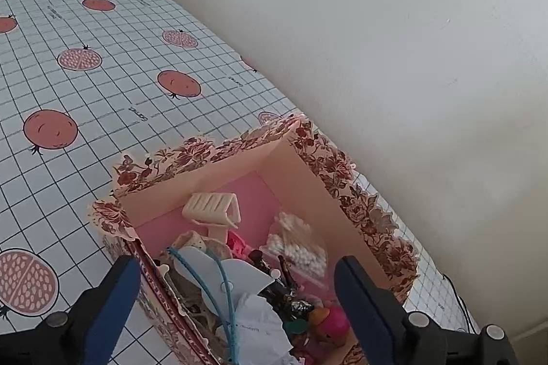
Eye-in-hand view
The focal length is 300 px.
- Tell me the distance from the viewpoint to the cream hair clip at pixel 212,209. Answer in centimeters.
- 29.7 centimeters
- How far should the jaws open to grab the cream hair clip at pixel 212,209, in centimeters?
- 5.9 centimeters
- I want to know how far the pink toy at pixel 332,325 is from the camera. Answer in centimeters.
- 27.0 centimeters
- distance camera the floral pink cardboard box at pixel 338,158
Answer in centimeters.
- 32.0 centimeters
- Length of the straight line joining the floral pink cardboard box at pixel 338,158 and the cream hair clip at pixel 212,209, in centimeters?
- 15.1 centimeters
